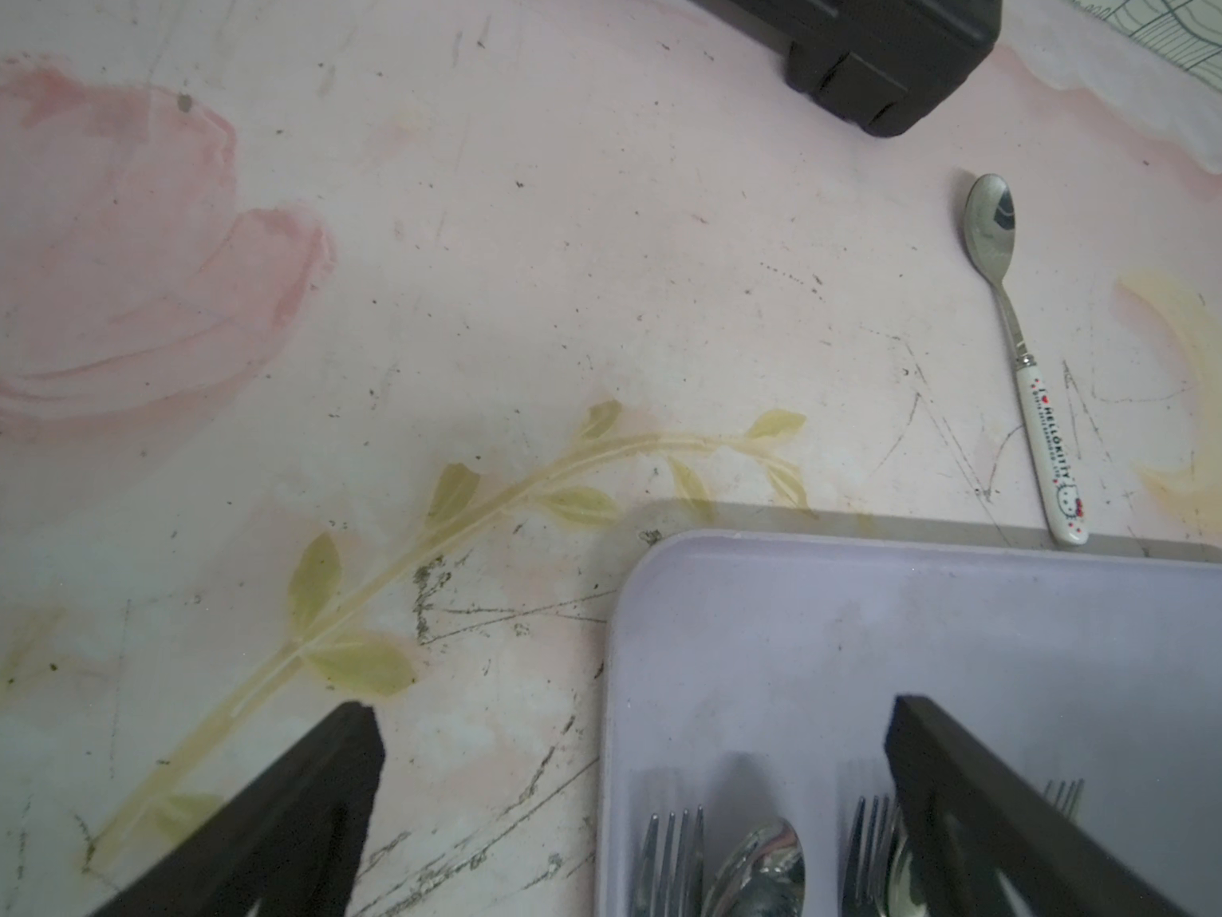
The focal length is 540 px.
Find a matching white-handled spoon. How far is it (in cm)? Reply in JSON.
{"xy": [1037, 389], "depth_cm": 26.4}
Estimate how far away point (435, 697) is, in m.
0.164
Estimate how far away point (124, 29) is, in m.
0.179
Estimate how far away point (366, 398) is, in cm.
17.7
